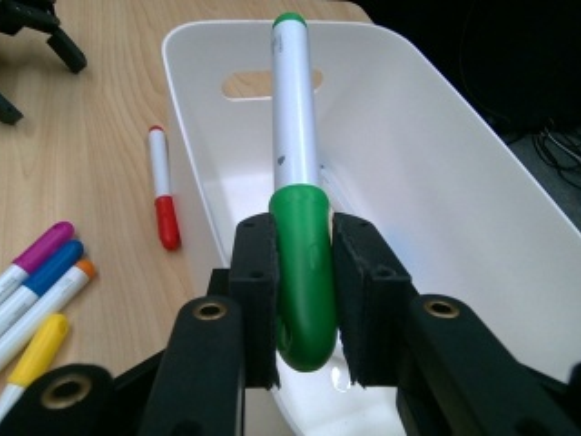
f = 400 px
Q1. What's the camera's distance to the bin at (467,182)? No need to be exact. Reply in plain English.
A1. From the viewpoint of this photo, the bin at (467,182) is 265 mm away.

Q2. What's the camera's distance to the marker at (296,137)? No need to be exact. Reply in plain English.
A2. From the viewpoint of this photo, the marker at (296,137) is 136 mm away.

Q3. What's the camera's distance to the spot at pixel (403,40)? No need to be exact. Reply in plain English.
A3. From the viewpoint of this photo, the spot at pixel (403,40) is 287 mm away.

